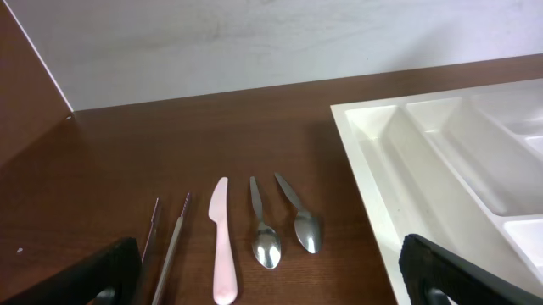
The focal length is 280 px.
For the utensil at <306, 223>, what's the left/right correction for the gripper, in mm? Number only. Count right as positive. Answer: 36
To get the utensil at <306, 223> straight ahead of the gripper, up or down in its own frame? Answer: down
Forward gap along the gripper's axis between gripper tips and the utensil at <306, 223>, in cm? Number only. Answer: 15.2
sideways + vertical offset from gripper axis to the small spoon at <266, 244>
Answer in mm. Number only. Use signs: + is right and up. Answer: [-5, -126]
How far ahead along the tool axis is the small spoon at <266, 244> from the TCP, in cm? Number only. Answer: 13.2
